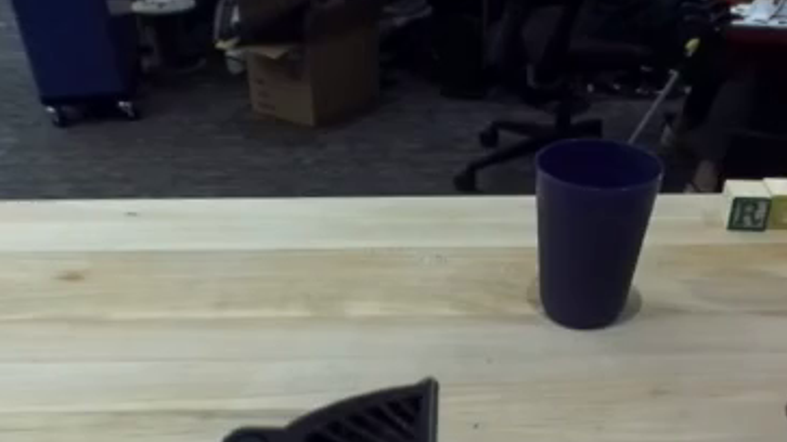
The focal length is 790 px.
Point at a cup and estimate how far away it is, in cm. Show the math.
Position in the image: (582, 267)
Opposite edges: (599, 139), (599, 326)
Size in the image = 326 - 139 = 187 px
Real size ~ 11.8 cm
Distance from the camera = focal length * real size / size in the image = 790 * 11.8 / 187 = 49.9 cm
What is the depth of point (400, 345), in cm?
49.9
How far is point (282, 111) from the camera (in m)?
2.652
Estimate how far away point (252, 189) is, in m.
2.252
